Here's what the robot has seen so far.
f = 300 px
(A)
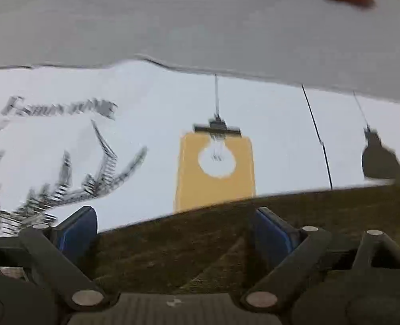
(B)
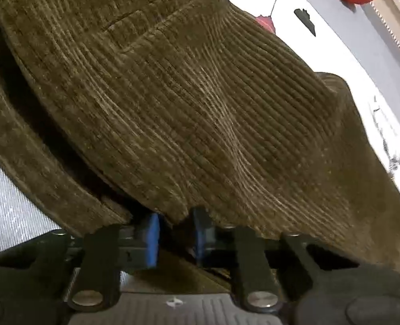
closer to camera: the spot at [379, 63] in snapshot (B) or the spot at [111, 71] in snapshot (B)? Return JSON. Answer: {"estimate": "spot at [111, 71] in snapshot (B)"}
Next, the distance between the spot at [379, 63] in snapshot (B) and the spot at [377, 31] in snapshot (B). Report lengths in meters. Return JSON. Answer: {"estimate_m": 0.294}
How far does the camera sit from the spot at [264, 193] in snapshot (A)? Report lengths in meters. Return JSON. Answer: {"estimate_m": 0.232}
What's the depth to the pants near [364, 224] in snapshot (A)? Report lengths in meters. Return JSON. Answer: {"estimate_m": 0.205}
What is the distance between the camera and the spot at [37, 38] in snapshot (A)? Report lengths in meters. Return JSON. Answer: {"estimate_m": 0.346}
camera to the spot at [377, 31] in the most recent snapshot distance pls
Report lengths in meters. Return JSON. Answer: {"estimate_m": 0.902}
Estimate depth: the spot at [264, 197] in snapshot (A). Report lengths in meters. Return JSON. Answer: {"estimate_m": 0.216}
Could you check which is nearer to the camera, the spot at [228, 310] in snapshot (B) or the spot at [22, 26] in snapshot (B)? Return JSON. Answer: {"estimate": "spot at [228, 310] in snapshot (B)"}
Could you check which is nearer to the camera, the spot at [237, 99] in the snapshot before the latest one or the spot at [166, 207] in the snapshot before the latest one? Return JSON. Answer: {"estimate": "spot at [166, 207] in the snapshot before the latest one"}
